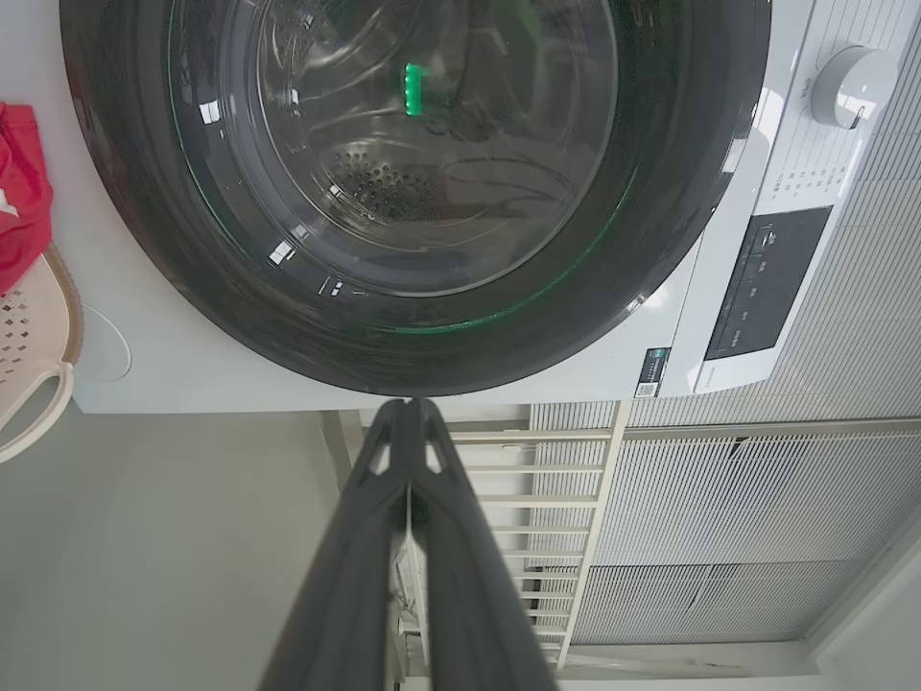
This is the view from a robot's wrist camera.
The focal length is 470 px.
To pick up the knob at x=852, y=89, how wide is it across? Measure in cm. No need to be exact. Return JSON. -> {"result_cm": 5}
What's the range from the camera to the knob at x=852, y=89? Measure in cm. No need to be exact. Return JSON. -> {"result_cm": 32}
